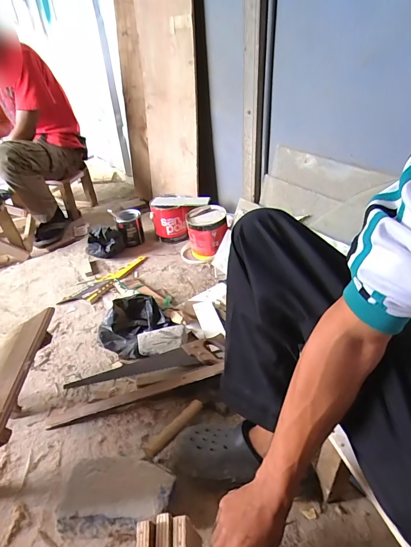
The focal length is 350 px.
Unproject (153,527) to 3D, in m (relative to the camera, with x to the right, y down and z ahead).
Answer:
(-0.073, 0.358, 0.490)

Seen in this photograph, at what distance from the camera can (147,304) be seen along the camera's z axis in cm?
101.7

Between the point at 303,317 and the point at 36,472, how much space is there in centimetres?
65.8

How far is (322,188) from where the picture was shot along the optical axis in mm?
1019

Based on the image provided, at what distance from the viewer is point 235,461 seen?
25.36 inches

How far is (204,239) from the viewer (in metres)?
1.28

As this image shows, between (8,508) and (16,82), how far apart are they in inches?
50.71

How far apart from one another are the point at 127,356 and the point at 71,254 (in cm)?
64.7

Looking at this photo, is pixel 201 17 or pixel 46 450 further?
pixel 201 17

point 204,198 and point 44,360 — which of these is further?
point 204,198

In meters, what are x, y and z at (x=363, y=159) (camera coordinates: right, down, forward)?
(0.414, -0.299, 0.910)

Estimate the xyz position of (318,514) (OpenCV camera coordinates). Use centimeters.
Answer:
(20.8, 44.5, 64.2)

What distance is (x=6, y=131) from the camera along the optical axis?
161.3 centimetres

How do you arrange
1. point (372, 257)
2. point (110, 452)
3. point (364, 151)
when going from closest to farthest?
point (372, 257), point (110, 452), point (364, 151)

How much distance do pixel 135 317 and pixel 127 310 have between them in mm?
35

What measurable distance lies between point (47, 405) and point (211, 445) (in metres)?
0.44

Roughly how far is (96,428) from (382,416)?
2.087 feet

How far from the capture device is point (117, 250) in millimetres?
1361

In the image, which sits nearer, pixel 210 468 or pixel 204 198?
pixel 210 468

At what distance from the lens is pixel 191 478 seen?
2.161 ft

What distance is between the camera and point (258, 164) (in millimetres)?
1242

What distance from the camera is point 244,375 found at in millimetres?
627

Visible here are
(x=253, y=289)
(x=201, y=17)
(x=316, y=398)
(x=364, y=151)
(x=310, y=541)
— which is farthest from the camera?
(x=201, y=17)
